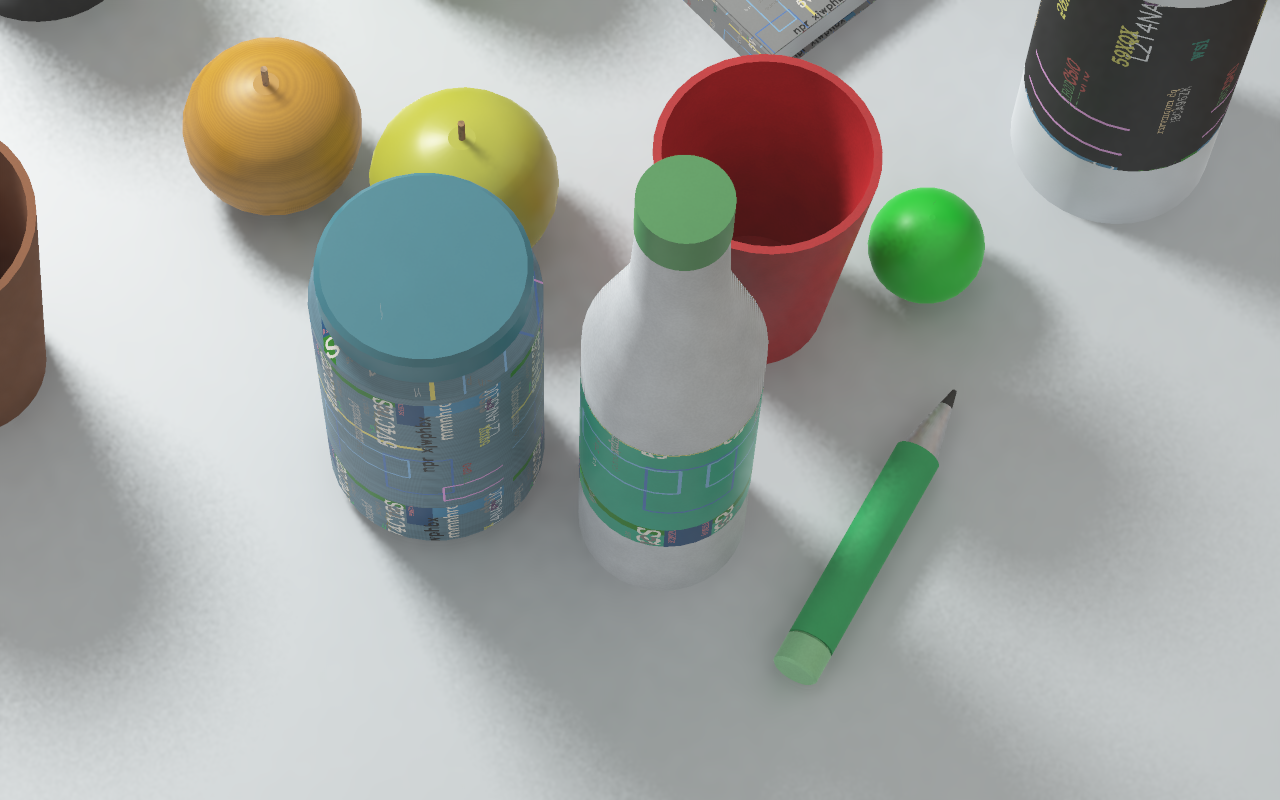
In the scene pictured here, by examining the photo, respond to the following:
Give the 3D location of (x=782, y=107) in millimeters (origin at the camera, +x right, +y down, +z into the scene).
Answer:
(50, -103, 1133)

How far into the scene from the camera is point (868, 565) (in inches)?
44.57

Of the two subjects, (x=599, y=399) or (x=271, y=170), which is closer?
(x=599, y=399)

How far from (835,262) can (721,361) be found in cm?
12.1

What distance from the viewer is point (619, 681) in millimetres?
1128

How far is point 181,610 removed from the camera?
1.135 meters

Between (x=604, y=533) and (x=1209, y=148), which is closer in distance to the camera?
(x=604, y=533)

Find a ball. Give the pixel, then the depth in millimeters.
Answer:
[926,245], 1160 millimeters

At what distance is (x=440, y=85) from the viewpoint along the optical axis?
1230mm

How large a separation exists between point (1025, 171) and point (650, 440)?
0.254m

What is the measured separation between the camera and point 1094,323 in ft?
3.914

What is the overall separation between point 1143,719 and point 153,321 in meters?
0.386

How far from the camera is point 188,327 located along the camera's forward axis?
1.183 meters

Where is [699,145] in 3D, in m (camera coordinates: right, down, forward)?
(0.021, -0.090, 1.139)

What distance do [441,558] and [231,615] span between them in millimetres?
77

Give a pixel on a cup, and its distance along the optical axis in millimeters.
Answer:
(781, 177), 1167 millimeters

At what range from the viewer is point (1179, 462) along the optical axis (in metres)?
1.169

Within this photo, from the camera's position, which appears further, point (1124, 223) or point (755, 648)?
point (1124, 223)

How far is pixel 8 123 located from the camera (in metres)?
1.219
